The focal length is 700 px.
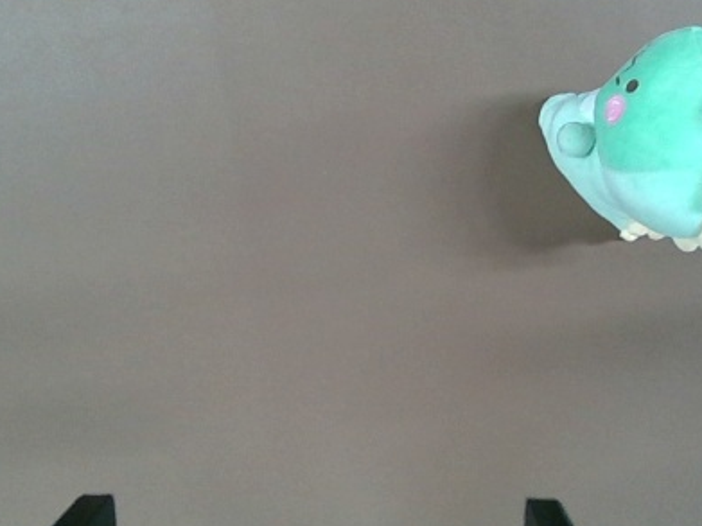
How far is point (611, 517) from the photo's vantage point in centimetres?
63.9

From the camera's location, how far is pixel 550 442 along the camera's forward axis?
0.624 metres

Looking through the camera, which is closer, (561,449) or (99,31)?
(99,31)

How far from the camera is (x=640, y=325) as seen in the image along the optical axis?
597 millimetres

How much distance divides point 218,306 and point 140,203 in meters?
0.107

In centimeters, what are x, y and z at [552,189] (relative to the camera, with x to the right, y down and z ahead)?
(16.7, -6.1, 57.2)

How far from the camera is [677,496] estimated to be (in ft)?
2.074

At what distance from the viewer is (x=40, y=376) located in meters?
0.623

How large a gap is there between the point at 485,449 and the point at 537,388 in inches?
2.91

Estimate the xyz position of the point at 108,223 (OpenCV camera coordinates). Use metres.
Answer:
(-0.203, -0.033, 0.590)

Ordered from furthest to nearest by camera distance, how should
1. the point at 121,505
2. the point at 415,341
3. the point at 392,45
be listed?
the point at 121,505 → the point at 415,341 → the point at 392,45

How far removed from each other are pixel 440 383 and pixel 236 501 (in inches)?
8.67

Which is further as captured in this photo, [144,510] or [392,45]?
[144,510]

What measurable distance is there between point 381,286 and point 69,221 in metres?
0.269

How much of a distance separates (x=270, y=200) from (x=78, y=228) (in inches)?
6.50

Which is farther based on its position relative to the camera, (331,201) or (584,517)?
(584,517)

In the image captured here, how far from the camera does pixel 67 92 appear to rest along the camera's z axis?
56.6 centimetres

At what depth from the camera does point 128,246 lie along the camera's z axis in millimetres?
594

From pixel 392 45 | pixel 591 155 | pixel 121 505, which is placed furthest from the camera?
pixel 121 505

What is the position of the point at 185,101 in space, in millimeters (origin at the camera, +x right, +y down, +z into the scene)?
(-133, -131, 565)

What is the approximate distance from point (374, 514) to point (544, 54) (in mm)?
432

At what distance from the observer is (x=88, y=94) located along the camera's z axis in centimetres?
56.6

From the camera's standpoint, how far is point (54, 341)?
61.6 cm
